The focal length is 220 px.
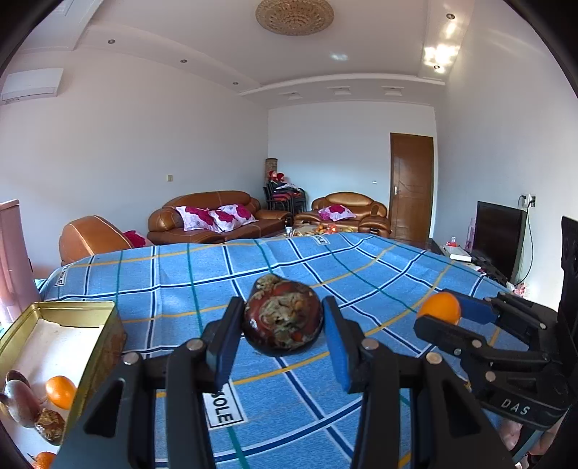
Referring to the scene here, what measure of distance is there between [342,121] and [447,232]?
2.863 m

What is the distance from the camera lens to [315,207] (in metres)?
3.923

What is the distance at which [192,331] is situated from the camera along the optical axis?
0.893ft

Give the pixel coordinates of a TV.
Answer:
(500, 238)

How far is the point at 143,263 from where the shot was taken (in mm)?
383

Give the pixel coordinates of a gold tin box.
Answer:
[54,339]

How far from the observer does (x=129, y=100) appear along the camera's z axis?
172.8 cm

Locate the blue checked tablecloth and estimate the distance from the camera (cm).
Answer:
(181, 281), 38.0 cm

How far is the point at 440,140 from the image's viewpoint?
291.1 cm

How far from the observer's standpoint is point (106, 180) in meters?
1.789

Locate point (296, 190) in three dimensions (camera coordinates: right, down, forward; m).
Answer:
(0.269, -1.097, 4.196)

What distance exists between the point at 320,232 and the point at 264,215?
5.490 ft

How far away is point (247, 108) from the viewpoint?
12.152ft

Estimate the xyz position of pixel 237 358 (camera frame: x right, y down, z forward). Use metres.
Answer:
(-0.053, 0.130, 0.229)

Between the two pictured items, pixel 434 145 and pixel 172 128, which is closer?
pixel 172 128

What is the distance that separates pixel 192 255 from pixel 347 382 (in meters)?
0.412

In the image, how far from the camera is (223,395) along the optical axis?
0.573ft

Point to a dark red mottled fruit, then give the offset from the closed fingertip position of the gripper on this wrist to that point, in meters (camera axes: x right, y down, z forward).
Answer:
[283,316], offset (0.000, -0.002, -0.031)

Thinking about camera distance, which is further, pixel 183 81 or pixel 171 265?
pixel 183 81

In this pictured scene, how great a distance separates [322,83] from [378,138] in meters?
1.500

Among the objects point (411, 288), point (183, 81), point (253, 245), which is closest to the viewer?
point (411, 288)
